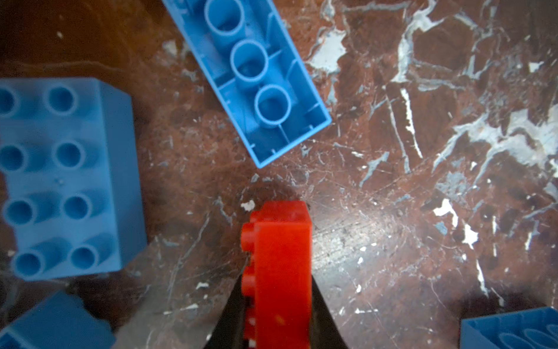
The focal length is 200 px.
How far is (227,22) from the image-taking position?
7.4cm

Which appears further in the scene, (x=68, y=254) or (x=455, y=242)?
(x=455, y=242)

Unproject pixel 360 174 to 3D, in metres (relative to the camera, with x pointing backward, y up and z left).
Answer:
(-0.102, 0.000, -0.041)

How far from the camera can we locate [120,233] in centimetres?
7.2

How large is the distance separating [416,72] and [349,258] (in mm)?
96

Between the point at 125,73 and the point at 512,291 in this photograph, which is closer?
the point at 125,73

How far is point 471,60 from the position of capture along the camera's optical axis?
4.13 inches

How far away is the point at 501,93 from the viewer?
4.29 inches

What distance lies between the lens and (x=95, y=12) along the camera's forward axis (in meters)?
0.079

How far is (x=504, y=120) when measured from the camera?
0.364 feet

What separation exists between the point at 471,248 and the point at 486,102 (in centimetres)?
7.7

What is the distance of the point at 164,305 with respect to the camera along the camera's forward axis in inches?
3.71

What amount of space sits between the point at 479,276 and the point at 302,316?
0.122 m

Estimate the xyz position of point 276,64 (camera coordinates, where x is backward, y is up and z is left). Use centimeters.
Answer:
(-8.3, 4.3, 0.1)

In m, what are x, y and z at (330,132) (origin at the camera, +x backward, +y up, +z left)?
(-0.098, 0.019, -0.025)

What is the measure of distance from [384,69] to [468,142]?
0.061 metres

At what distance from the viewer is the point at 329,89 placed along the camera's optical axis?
96mm

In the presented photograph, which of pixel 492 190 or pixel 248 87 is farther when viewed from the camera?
pixel 492 190

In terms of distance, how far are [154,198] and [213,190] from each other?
0.026m

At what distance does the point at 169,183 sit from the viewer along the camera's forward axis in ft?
0.293

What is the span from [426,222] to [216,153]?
11.6 centimetres
